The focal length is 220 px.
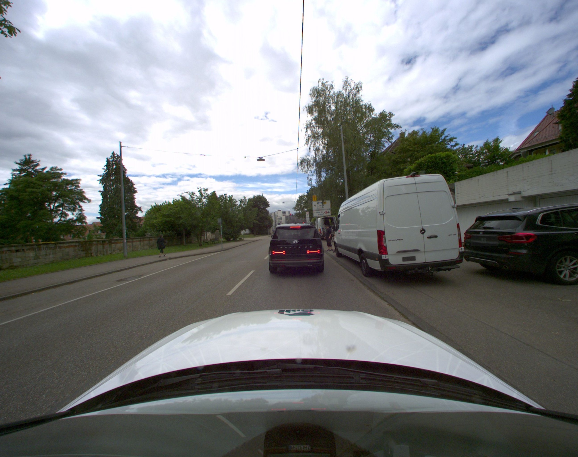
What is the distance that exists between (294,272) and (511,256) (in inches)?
205

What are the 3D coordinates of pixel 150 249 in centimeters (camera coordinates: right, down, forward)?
(-1500, 231, 2274)

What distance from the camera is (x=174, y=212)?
25508mm

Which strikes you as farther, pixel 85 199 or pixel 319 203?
pixel 85 199

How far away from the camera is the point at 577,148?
699 centimetres

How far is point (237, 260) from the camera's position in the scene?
11.1 metres

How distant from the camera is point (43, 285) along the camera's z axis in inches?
308

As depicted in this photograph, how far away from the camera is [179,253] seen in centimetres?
1794

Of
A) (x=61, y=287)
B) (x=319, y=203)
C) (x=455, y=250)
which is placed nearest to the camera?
(x=455, y=250)

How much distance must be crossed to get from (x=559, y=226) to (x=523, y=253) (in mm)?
955

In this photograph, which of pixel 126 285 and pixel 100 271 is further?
pixel 100 271

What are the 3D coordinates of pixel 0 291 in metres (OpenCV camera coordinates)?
(-9.68, 2.09, 7.16)

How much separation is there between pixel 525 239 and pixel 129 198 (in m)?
57.1

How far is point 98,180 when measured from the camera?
45.2 m

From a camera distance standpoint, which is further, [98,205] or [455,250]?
[98,205]

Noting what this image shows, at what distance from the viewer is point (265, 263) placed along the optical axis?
9550mm

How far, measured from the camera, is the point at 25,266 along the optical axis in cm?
1212

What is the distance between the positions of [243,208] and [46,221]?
32.5 meters

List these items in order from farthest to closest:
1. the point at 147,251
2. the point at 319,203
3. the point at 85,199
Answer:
the point at 85,199, the point at 319,203, the point at 147,251

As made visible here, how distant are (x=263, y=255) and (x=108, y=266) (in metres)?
8.47

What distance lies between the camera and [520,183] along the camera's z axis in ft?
29.0

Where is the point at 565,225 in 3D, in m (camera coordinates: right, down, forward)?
(5.79, -0.04, 4.59)

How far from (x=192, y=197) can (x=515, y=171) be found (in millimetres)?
23792
